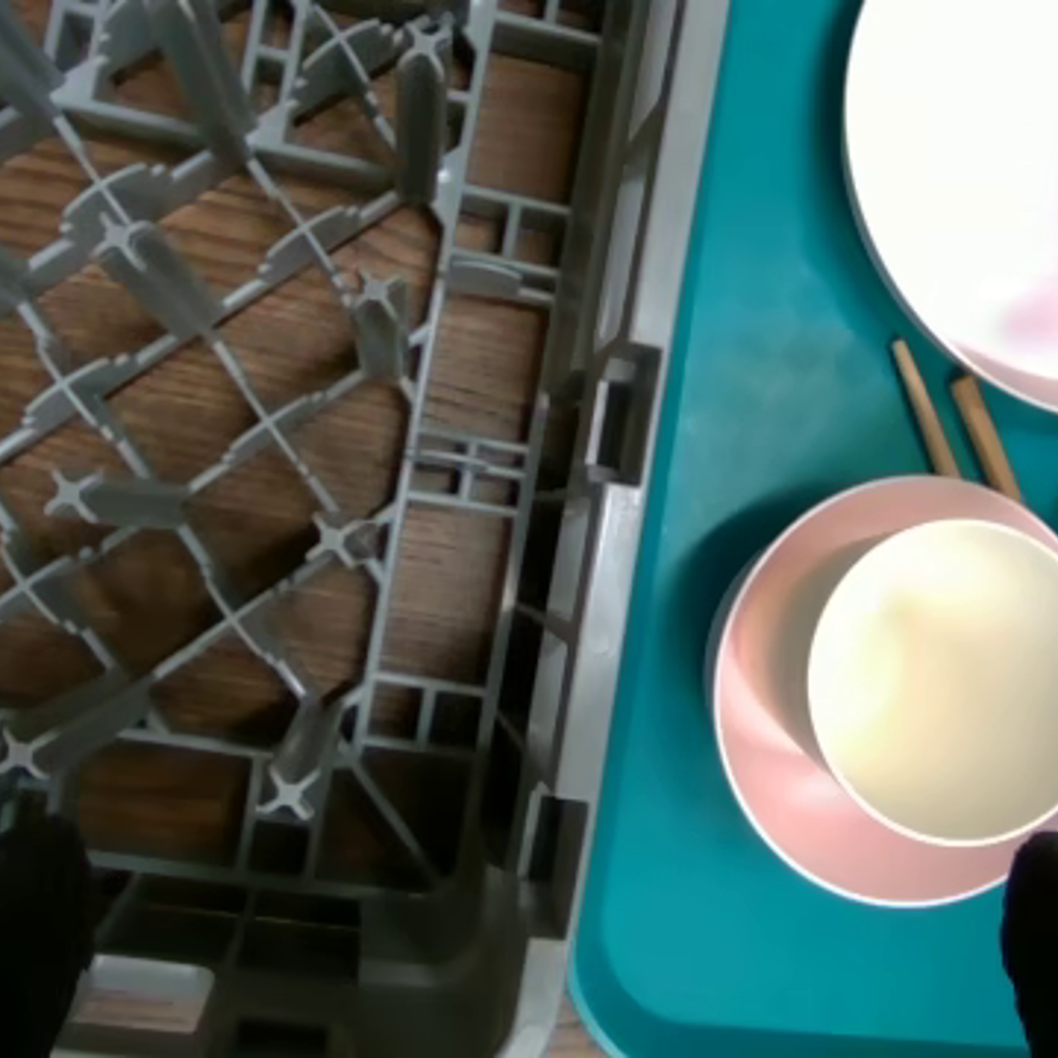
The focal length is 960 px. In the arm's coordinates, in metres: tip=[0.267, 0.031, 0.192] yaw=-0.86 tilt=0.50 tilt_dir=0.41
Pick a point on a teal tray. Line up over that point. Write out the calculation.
Teal tray: pixel (736, 965)
Where the gripper would land: (448, 655)
Offset right in the picture: about 0.093 m
Offset up in the picture: about -0.101 m
Picture right, in the arm's axes = (cos(yaw), sin(yaw)) = (cos(-0.86), sin(-0.86)) = (0.652, -0.758)
Picture up, in the arm's axes = (-sin(yaw), cos(yaw)) = (0.758, 0.652)
Move = offset right * picture right + offset up * picture up = 0.093 * (0.652, -0.758) + (-0.101) * (0.758, 0.652) = (-0.016, -0.136) m
New position = tip + move = (0.267, 0.031) + (-0.016, -0.136) = (0.251, -0.105) m
Length of the move = sqrt((-0.016)^2 + (-0.136)^2) = 0.137 m
Lined up already (within 0.02 m)? 0.137 >= 0.02, so no
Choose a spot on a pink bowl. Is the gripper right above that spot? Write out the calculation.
Pink bowl: pixel (839, 847)
Where the gripper would land: (448, 655)
Offset right in the picture: about 0.112 m
Offset up in the picture: about -0.055 m
Picture right, in the arm's axes = (cos(yaw), sin(yaw)) = (cos(-0.86), sin(-0.86)) = (0.652, -0.758)
Picture up, in the arm's axes = (-sin(yaw), cos(yaw)) = (0.758, 0.652)
Move = offset right * picture right + offset up * picture up = 0.112 * (0.652, -0.758) + (-0.055) * (0.758, 0.652) = (0.031, -0.121) m
New position = tip + move = (0.267, 0.031) + (0.031, -0.121) = (0.298, -0.090) m
Length of the move = sqrt(0.031^2 + (-0.121)^2) = 0.125 m
Lined up (within 0.02 m)? 0.125 >= 0.02, so no
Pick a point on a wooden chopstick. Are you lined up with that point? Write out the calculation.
Wooden chopstick: pixel (965, 386)
Where the gripper would land: (448, 655)
Offset right in the picture: about 0.167 m
Offset up in the picture: about 0.086 m
Picture right, in the arm's axes = (cos(yaw), sin(yaw)) = (cos(-0.86), sin(-0.86)) = (0.652, -0.758)
Picture up, in the arm's axes = (-sin(yaw), cos(yaw)) = (0.758, 0.652)
Move = offset right * picture right + offset up * picture up = 0.167 * (0.652, -0.758) + 0.086 * (0.758, 0.652) = (0.174, -0.071) m
New position = tip + move = (0.267, 0.031) + (0.174, -0.071) = (0.441, -0.040) m
Length of the move = sqrt(0.174^2 + (-0.071)^2) = 0.188 m
Lined up (within 0.02 m)? 0.188 >= 0.02, so no
